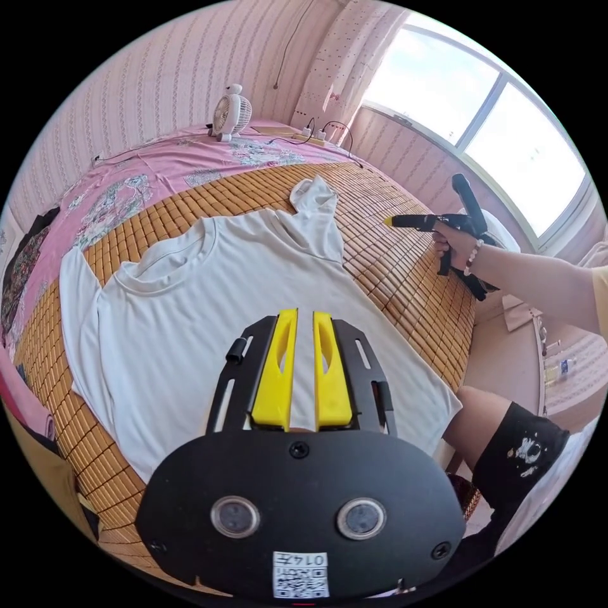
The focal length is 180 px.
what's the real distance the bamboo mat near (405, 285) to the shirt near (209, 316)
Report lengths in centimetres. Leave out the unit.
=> 43.8
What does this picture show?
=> A fisheye view from a gripper with yellow fingertips shows a white shirt spread out on a bed with a bamboo mat, while a person beside it holds another gripper near a window.
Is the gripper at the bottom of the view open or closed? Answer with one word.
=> Open
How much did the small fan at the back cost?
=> The photo can't tell us what the fan cost.
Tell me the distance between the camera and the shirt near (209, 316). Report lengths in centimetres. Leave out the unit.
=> 26.2
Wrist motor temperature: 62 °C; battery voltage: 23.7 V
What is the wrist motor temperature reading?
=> The wrist motor temperature reads 62 °C.
